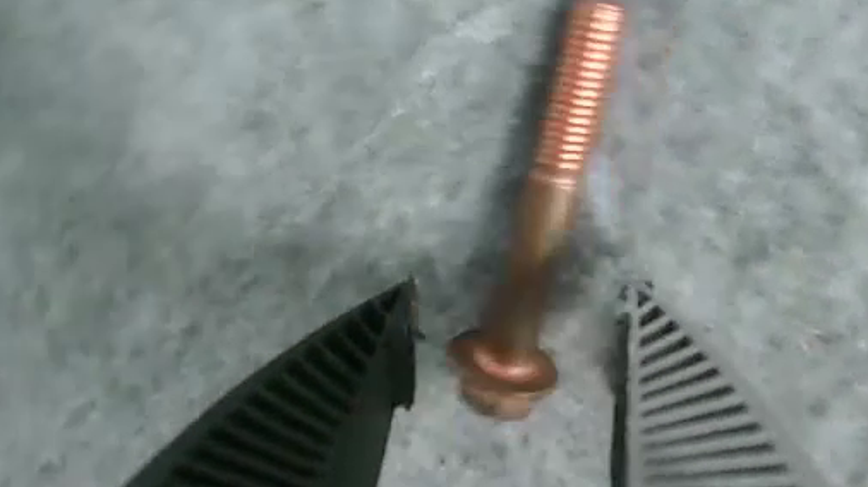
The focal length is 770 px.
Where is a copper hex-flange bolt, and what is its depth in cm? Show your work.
Location: (505, 367)
Endpoints: (493, 415), (572, 3)
Apparent size = sqrt((572 - 493)**2 + (415 - 3)**2) = 420 px
Real size ~ 7.8 cm
Depth = focal length * real size / apparent size = 770 * 7.8 / 420 = 14.3 cm
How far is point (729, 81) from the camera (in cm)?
12.5
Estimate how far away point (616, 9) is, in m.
0.124
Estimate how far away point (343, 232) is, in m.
0.151
